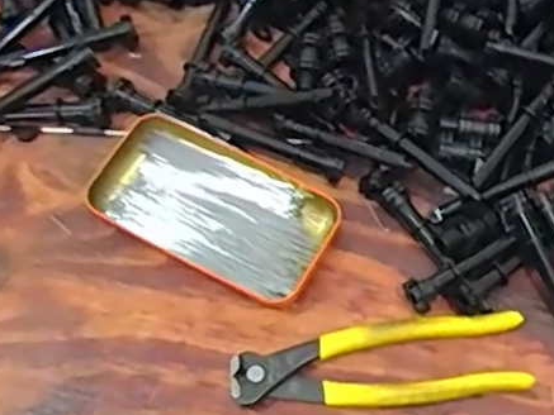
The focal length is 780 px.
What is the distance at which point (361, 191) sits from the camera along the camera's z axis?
485mm

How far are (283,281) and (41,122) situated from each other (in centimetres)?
19.6

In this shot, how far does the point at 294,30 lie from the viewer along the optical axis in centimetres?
54.5

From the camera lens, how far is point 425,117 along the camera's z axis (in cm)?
49.4

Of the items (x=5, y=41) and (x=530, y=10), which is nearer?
(x=530, y=10)

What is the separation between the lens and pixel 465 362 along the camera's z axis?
443 mm

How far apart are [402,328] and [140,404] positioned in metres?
0.156

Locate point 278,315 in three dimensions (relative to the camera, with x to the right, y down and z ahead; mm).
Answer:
(1, 65, 465)

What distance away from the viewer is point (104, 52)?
563 mm

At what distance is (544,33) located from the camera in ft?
1.650

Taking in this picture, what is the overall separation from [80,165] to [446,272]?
0.248m

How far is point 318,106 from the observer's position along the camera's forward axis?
1.627 ft

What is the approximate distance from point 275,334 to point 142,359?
78 millimetres

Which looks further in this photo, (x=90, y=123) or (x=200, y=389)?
(x=90, y=123)

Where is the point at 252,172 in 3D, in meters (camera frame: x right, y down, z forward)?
(-0.014, -0.022, 0.501)

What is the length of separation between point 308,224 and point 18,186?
18.9cm

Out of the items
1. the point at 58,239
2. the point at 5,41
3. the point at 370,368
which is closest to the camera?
the point at 370,368

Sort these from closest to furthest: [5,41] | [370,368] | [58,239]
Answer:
[370,368]
[58,239]
[5,41]

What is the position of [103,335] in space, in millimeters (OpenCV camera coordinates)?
(-100, 76, 469)

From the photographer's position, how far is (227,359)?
0.455 m

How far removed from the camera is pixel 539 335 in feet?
1.448

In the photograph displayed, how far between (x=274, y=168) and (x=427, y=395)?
0.174m
